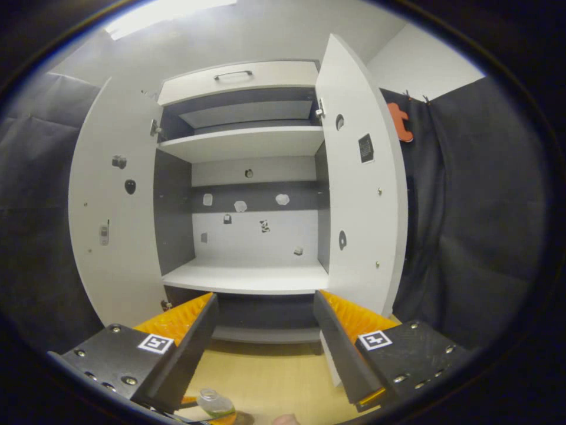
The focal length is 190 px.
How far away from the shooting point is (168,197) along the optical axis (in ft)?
1.715

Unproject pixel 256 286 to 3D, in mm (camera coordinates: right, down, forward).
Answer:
(-73, 239, 496)

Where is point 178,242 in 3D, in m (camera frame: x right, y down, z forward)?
(-0.367, 0.120, 0.590)

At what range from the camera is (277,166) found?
0.726m

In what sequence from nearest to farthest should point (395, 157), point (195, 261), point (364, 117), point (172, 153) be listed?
point (395, 157)
point (364, 117)
point (172, 153)
point (195, 261)

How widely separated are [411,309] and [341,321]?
4.201 feet

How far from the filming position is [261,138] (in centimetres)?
50.2

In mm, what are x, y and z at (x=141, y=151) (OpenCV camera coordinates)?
(-351, -181, 357)

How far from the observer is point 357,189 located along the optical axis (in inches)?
11.34

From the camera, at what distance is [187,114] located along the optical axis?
0.534m

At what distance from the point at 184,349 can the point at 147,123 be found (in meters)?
0.554

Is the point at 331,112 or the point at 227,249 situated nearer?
the point at 331,112

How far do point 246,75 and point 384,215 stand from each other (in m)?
0.563

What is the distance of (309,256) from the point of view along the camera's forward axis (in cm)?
74.9

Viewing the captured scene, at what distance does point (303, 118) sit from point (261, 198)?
419 mm

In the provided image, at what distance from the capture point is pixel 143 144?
358 mm

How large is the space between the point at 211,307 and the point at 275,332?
21.48 inches

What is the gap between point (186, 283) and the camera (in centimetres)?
46.0

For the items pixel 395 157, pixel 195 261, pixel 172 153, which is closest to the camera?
pixel 395 157

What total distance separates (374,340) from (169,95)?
716 mm

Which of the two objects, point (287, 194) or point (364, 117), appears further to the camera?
point (287, 194)

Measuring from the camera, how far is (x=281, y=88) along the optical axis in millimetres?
450
